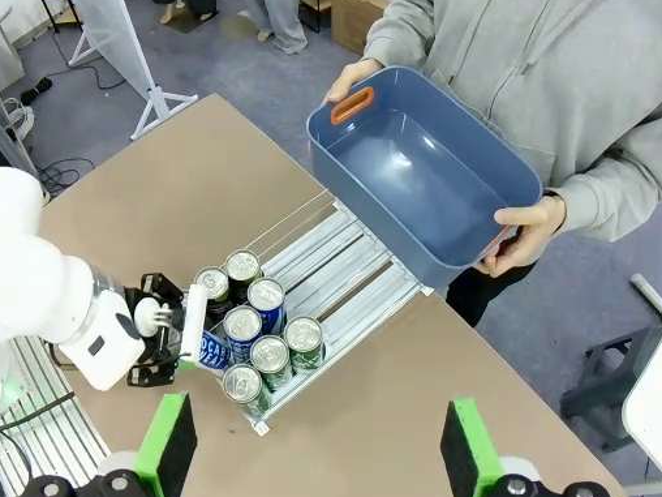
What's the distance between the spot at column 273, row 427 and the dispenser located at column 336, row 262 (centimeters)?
About 29.9 centimeters.

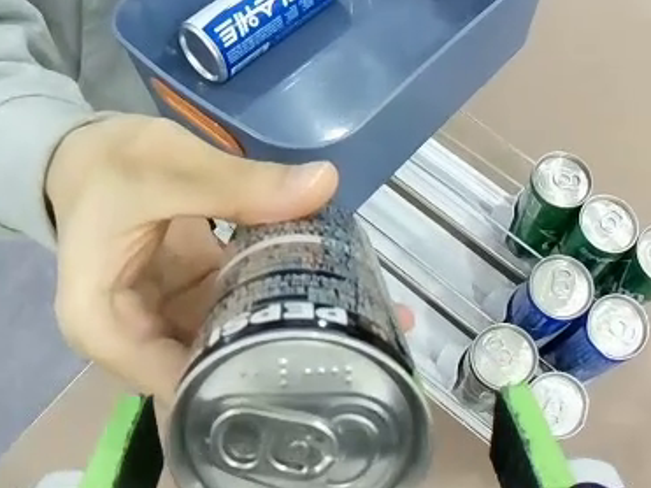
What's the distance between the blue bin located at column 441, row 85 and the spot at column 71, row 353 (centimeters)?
About 141.7 centimeters.

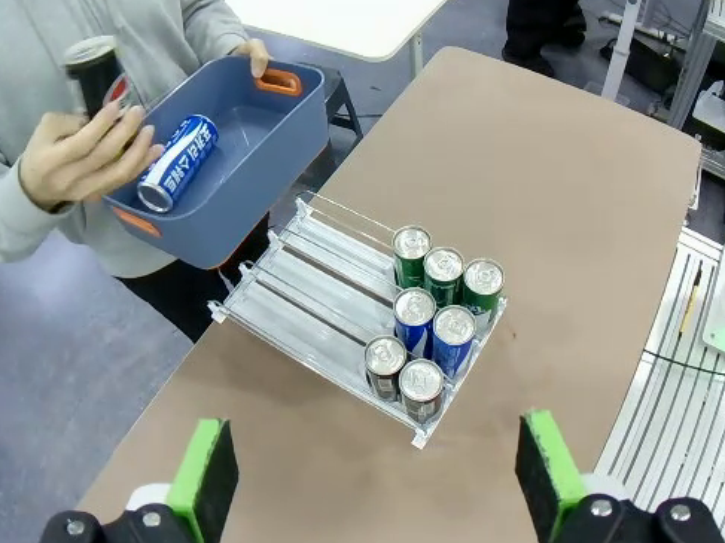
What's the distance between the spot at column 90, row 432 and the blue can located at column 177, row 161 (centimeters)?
About 142.9 centimeters.

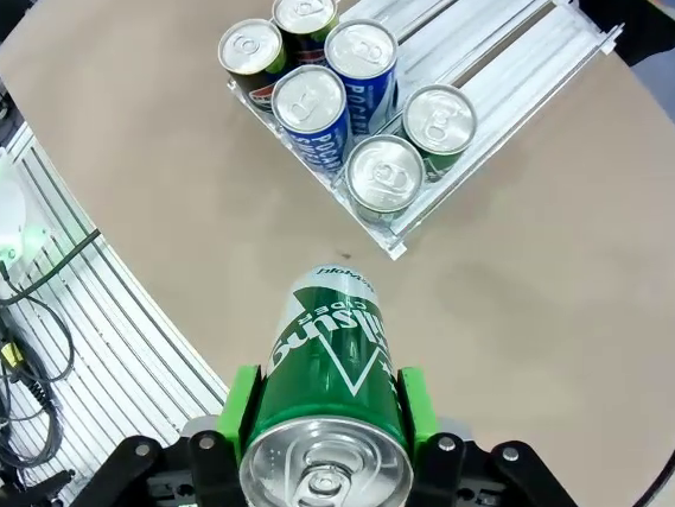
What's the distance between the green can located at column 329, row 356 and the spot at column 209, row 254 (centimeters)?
About 33.5 centimeters.

